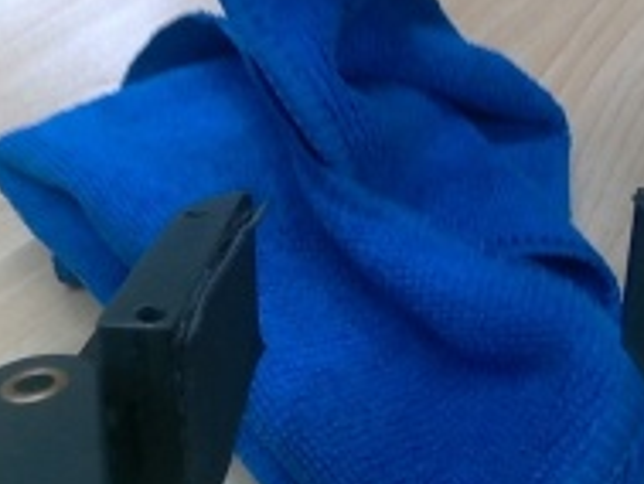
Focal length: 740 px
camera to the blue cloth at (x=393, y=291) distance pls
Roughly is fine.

14 cm

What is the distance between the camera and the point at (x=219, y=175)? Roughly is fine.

16 cm

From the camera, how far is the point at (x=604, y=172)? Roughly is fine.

21 cm

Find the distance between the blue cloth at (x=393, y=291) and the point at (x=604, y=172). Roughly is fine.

10 cm

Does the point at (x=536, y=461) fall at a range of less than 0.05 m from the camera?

No

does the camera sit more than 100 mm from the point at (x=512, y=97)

Yes

